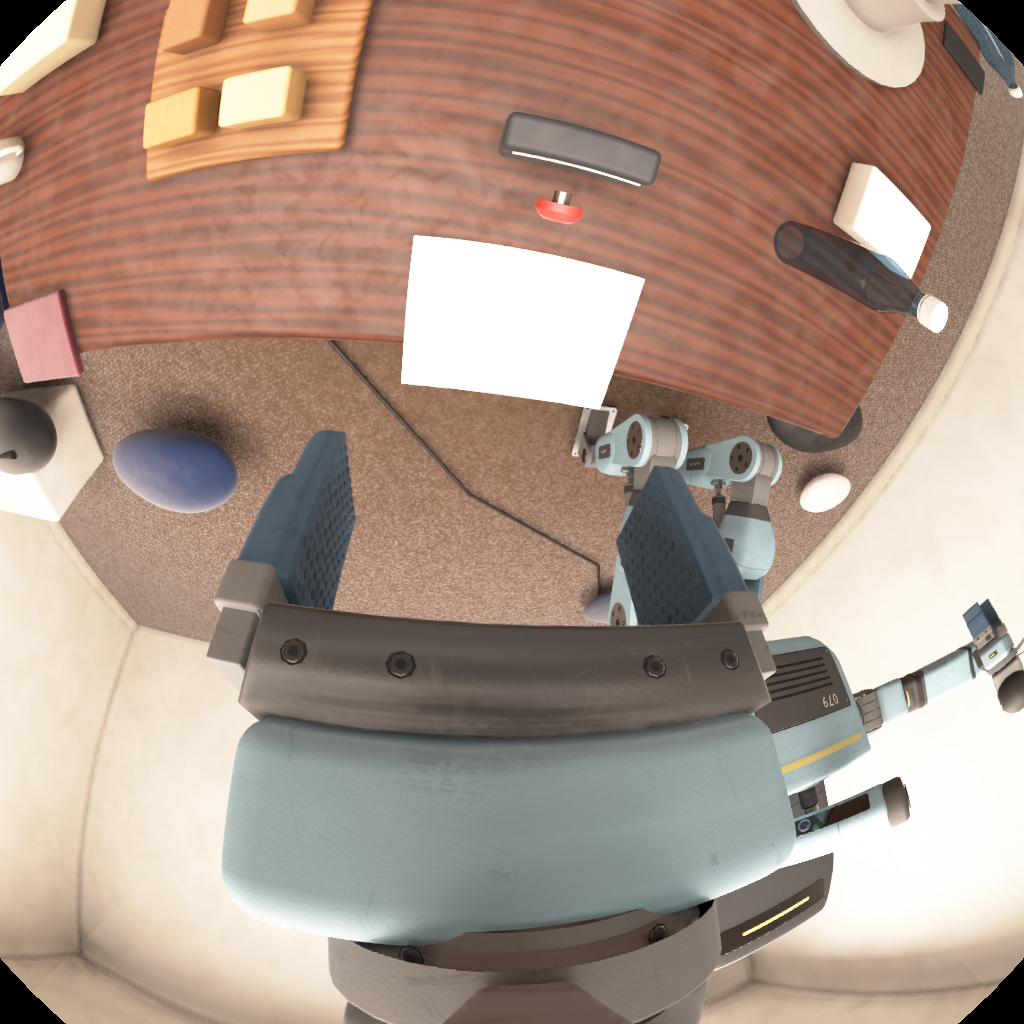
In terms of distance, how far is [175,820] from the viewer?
1.56 metres

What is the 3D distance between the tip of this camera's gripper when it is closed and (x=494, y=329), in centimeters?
40.7

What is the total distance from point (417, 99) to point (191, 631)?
11.786ft

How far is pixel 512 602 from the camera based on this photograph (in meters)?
2.25

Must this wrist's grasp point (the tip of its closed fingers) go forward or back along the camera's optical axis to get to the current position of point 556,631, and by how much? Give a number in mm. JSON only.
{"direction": "back", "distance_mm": 63}

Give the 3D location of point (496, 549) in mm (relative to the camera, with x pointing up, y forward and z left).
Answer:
(-175, 1910, 73)

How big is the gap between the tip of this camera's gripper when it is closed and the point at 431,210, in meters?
0.41

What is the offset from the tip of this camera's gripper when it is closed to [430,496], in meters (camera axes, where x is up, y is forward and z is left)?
(0.057, 1.513, 0.327)

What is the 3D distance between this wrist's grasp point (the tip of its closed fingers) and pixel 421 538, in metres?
1.74

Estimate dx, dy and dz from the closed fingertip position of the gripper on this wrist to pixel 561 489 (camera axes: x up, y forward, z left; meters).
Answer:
(0.086, 1.532, -0.207)

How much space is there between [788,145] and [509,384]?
20.39 inches

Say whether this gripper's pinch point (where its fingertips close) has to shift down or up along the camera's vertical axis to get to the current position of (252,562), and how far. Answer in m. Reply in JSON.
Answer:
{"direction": "down", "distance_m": 0.017}

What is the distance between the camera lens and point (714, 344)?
496 mm

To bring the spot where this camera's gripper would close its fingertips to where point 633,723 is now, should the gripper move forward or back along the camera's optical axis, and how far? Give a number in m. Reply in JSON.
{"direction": "back", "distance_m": 0.073}

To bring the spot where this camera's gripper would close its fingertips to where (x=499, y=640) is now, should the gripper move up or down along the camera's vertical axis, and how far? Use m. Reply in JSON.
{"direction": "down", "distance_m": 0.028}

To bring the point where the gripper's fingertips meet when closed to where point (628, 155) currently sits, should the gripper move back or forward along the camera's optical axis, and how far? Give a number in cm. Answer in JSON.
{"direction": "forward", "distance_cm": 9.8}

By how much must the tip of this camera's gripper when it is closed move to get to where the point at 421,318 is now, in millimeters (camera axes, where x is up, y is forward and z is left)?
(230, 323, 106)

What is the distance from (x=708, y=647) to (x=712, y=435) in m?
1.66

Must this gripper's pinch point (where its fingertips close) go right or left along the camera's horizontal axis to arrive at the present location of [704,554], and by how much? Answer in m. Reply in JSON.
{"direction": "right", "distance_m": 0.055}

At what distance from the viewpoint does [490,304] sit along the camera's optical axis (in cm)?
44.9
